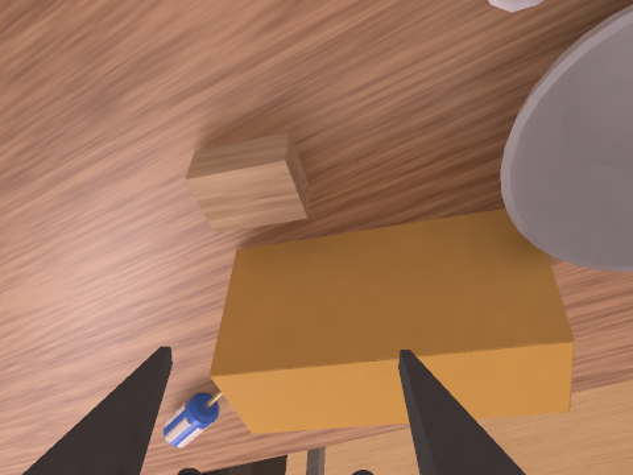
The camera is separated from the block at pixel <249, 184> by 215 mm.
The distance from the camera to point <33, 185> is 246 mm.
Looking at the screwdriver at pixel <191, 418> and the bowl at pixel <628, 143>, the camera sits closer to the bowl.
The camera's distance to point <17, 418> comes out to 407 mm.
